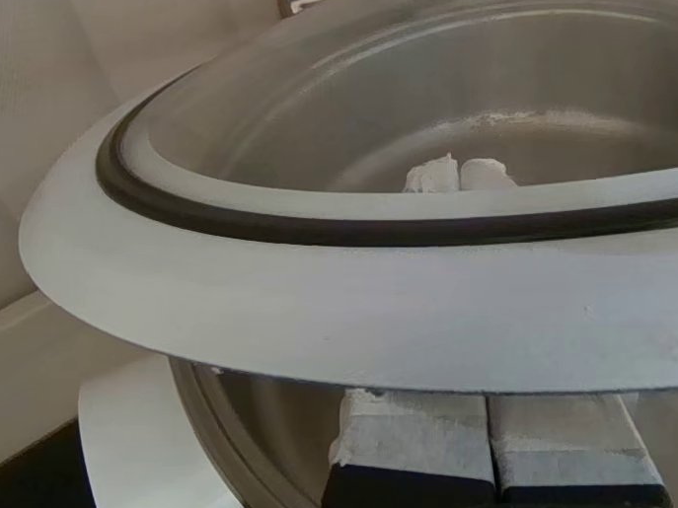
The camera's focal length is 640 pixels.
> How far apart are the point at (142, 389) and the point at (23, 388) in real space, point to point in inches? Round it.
6 in.
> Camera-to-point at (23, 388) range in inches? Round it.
14 in.
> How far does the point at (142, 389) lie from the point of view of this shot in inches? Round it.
9 in.
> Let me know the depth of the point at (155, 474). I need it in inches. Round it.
9 in.
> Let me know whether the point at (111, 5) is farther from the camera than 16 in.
No.
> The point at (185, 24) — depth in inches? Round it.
13 in.
